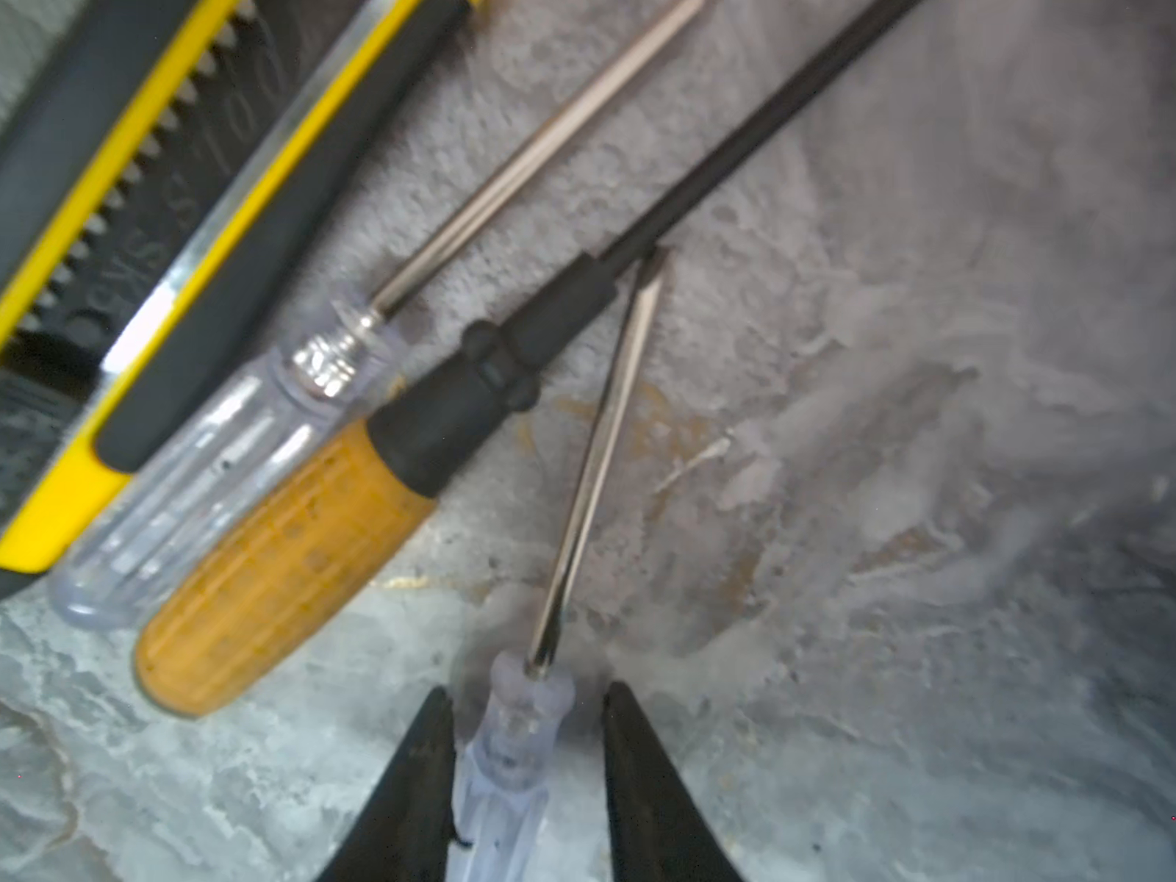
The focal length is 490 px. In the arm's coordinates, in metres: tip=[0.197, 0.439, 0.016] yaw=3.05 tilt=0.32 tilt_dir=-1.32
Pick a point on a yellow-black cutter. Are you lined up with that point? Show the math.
Yellow-black cutter: pixel (45, 267)
Going straight down, the gripper lands at: (519, 713)
Error right in the image: about -0.060 m
Error up in the image: about 0.075 m
Image right, in the arm's axes = (cos(yaw), sin(yaw)) = (cos(3.05), sin(3.05)) = (-0.996, 0.091)
Image up, in the arm's axes = (-sin(yaw), cos(yaw)) = (-0.091, -0.996)
Move = error right * image right + error up * image up = -0.060 * (-0.996, 0.091) + 0.075 * (-0.091, -0.996) = (0.053, -0.080) m
New position = tip + move = (0.197, 0.439) + (0.053, -0.080) = (0.250, 0.359) m
Distance to move = sqrt(0.053^2 + (-0.080)^2) = 0.096 m
Lined up (within 0.02 m)? 0.096 >= 0.02, so no
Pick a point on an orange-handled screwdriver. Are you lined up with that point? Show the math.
Orange-handled screwdriver: pixel (289, 572)
Going straight down, the gripper lands at: (519, 713)
Error right in the image: about -0.033 m
Error up in the image: about 0.032 m
Image right, in the arm's axes = (cos(yaw), sin(yaw)) = (cos(3.05), sin(3.05)) = (-0.996, 0.091)
Image up, in the arm's axes = (-sin(yaw), cos(yaw)) = (-0.091, -0.996)
Move = error right * image right + error up * image up = -0.033 * (-0.996, 0.091) + 0.032 * (-0.091, -0.996) = (0.030, -0.035) m
New position = tip + move = (0.197, 0.439) + (0.030, -0.035) = (0.227, 0.404) m
Distance to move = sqrt(0.030^2 + (-0.035)^2) = 0.046 m
Lined up (within 0.02 m)? 0.046 >= 0.02, so no
